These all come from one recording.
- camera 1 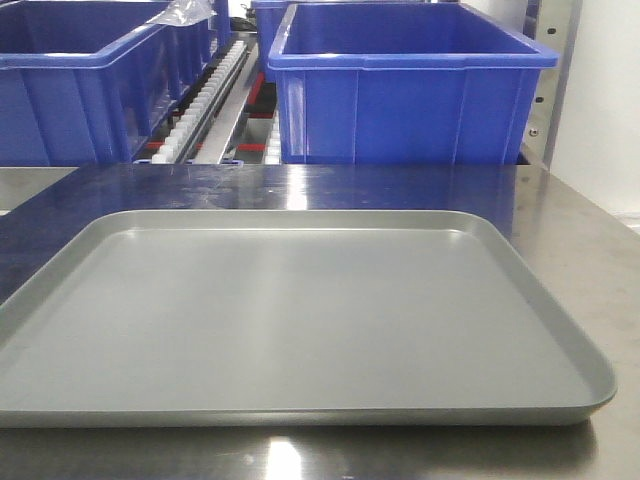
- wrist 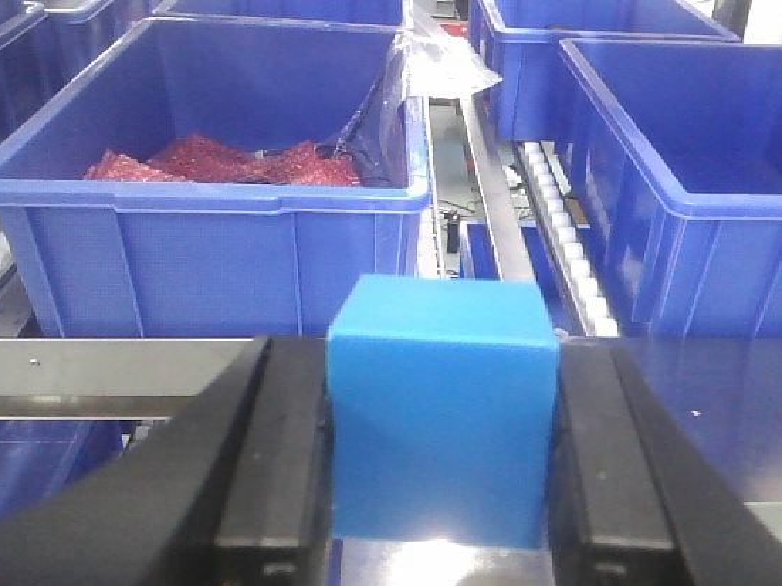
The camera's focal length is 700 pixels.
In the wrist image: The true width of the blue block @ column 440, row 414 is 3.2 cm.
